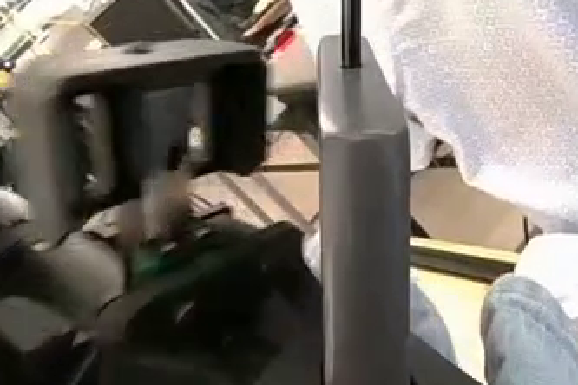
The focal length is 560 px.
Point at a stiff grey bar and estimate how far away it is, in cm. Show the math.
Position in the image: (365, 144)
Opposite edges: (323, 304), (406, 303)
Size in the image = √((406 - 323)² + (304 - 303)²) = 83 px
Actual size ≈ 1.2 cm
Distance = focal length × actual size / size in the image = 560 × 1.2 / 83 = 8.1 cm
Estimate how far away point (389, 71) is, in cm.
47.7
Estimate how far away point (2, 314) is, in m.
0.139
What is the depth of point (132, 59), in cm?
11.6
